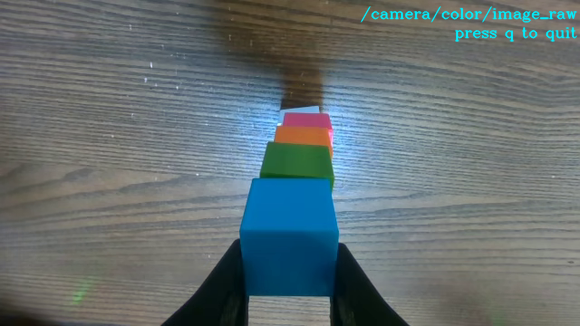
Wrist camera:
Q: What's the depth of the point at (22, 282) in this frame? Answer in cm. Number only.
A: 28.0
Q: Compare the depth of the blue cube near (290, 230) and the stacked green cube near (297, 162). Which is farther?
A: stacked green cube
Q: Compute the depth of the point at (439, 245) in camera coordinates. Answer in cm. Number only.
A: 24.5
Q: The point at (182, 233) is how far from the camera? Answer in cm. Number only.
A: 24.7
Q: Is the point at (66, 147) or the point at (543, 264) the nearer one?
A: point at (66, 147)
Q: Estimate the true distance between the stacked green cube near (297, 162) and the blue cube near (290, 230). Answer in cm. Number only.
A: 3.8
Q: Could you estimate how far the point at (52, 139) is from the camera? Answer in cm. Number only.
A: 21.0
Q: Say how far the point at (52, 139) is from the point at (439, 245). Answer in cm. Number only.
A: 30.9
